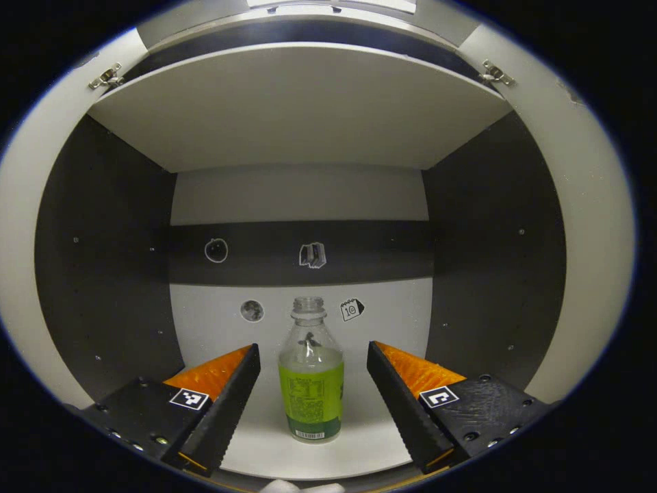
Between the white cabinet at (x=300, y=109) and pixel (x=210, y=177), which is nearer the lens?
the white cabinet at (x=300, y=109)
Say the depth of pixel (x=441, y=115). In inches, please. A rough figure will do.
roughly 8 inches
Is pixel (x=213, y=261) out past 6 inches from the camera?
yes
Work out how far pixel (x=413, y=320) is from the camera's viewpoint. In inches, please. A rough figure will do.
roughly 14 inches
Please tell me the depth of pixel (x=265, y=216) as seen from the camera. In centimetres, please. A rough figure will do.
roughly 33 centimetres
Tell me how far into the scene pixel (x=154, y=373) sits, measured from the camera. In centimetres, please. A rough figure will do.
roughly 20 centimetres
